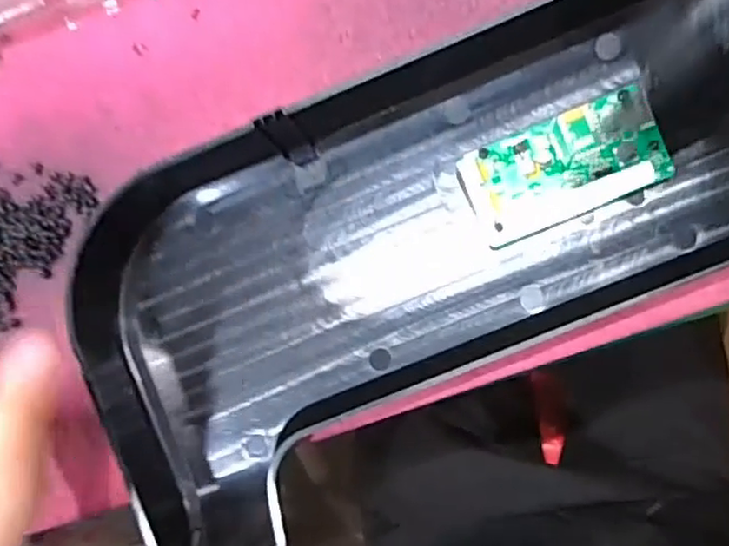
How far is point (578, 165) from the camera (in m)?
0.317
